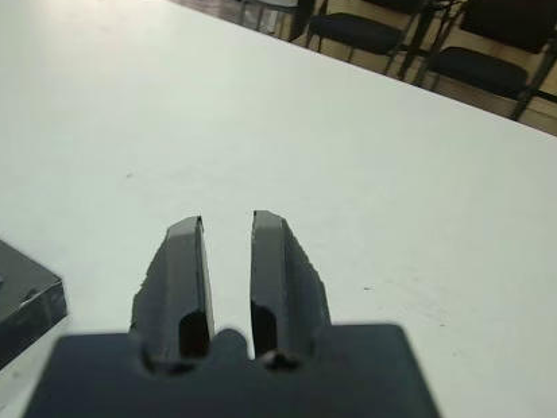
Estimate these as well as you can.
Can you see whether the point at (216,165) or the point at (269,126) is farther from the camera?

The point at (269,126).

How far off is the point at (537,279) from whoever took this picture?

About 30.4 cm.

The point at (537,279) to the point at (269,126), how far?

About 26.0 cm.

